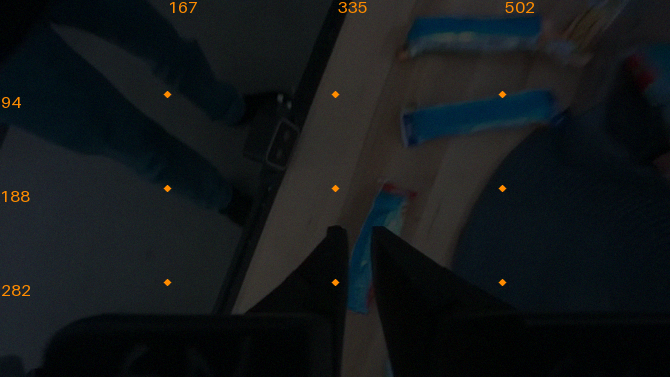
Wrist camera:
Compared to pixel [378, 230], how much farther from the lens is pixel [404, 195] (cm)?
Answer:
20.3 cm
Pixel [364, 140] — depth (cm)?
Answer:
33.3 cm
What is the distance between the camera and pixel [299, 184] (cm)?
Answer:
34.2 cm
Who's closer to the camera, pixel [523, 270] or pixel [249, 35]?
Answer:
pixel [523, 270]
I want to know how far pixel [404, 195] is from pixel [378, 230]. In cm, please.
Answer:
20.9 cm
